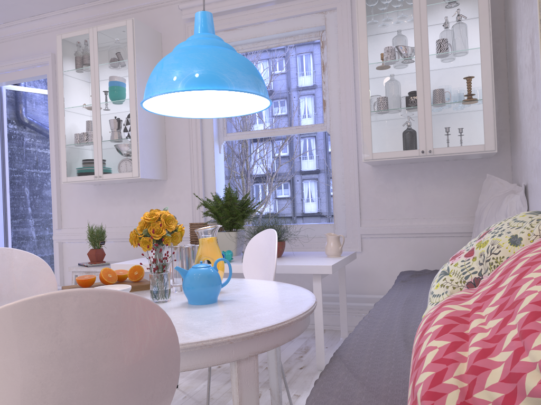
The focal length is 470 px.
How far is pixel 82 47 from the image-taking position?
399 centimetres

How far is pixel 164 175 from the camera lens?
4.12 meters

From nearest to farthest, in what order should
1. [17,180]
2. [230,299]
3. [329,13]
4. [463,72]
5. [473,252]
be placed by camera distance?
[473,252] < [230,299] < [463,72] < [329,13] < [17,180]

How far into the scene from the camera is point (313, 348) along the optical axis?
3.12 metres

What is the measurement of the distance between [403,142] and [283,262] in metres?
1.12

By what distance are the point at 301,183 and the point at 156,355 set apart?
6411 mm

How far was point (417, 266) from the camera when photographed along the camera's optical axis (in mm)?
3412

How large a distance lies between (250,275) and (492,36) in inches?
92.4

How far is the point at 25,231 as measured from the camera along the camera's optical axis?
17.4 ft

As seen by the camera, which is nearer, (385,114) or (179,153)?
(385,114)

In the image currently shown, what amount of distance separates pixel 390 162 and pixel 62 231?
10.5 feet

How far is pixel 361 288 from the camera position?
11.7 ft

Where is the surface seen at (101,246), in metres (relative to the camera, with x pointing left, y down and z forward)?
(1.40, 0.36, 3.89)

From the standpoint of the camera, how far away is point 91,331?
76 centimetres

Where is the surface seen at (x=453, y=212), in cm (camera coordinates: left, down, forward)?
(-130, 7, 332)

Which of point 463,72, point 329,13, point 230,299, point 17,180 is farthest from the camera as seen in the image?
point 17,180

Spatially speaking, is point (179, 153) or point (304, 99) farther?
point (179, 153)

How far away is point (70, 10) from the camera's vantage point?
446 centimetres

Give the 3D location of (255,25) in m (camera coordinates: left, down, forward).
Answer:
(0.13, -1.48, 3.89)

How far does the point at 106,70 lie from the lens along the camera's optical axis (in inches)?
154

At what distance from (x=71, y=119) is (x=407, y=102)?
279 centimetres

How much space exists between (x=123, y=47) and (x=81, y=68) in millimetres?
457

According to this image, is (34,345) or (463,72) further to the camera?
(463,72)
